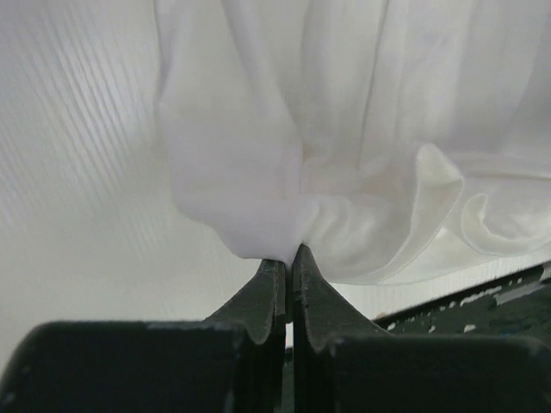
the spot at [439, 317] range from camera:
0.310 meters
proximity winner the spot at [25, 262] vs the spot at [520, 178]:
the spot at [520, 178]
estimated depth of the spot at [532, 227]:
0.172 meters
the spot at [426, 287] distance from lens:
0.293 meters
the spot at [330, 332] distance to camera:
0.069 meters
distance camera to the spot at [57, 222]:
0.199 meters
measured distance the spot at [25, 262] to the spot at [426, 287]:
0.273 meters
